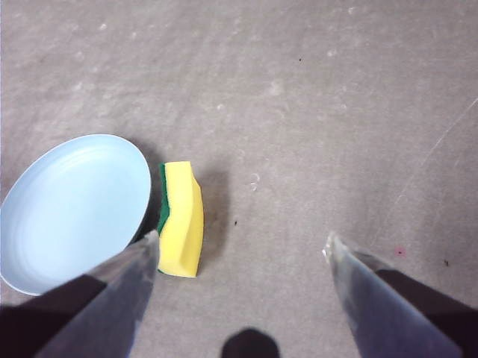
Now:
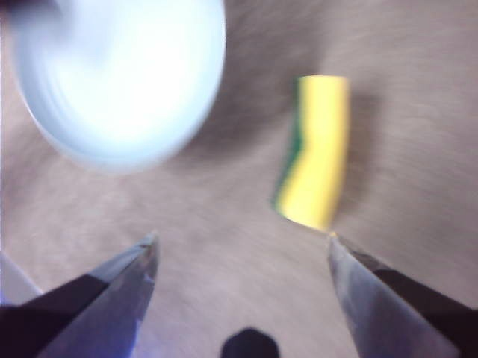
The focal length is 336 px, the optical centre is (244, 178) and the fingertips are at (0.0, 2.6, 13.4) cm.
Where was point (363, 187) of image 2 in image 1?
[221, 238]
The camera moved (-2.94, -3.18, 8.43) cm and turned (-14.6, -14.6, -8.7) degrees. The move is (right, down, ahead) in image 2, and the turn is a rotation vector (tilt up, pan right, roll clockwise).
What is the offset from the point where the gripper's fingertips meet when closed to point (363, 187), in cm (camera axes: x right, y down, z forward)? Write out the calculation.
Match in image 1: (221, 238)
Lens distortion: small
Without the rotation = (221, 238) rotated by (14.6, 14.6, 8.7) degrees = (305, 154)
Disparity in x = 305 − 363 = -58 px
Pixels from centre = 305 − 244 = 61 px
Depth = (focal length × move right − pixels from centre × move ahead) / disparity = (336 × (-2.94) − 61 × 8.43) / (-58) = (-987.84 − 514.23) / (-58) = -1502.07 / (-58) = 25.9 cm
Right of the camera = (x − centre x) × depth / focal length = (363 − 244) × 25.9 / 336 = 9.2 cm
Down from the camera = (y − centre y) × depth / focal length = (187 − 178) × 25.9 / 336 = 0.7 cm
Offset = (right, down, depth) − fingertips = (9.2, 0.7, 25.9) − (0.0, 2.6, 13.4) = (9.2, -1.9, 12.5) cm
Would the fingertips close on that exact spot? no
